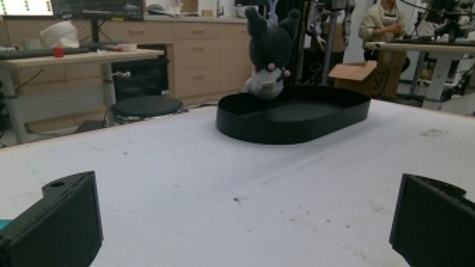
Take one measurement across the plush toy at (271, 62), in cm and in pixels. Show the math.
Real size ≈ 11.0 cm
Opposite edges: (271, 99), (272, 24)
Size in the image = √((272 − 271)² + (99 − 24)²) = 75 px
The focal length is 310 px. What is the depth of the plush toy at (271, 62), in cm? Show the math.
Distance from the camera = focal length × real size ÷ size in the image = 310 × 11.0 ÷ 75 = 45.5 cm
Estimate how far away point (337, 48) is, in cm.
310.8
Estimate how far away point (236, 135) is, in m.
0.392
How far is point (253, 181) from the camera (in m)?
0.290
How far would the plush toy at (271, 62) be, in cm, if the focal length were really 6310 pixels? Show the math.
Distance from the camera = focal length × real size ÷ size in the image = 6310 × 11.0 ÷ 75 = 925.5 cm
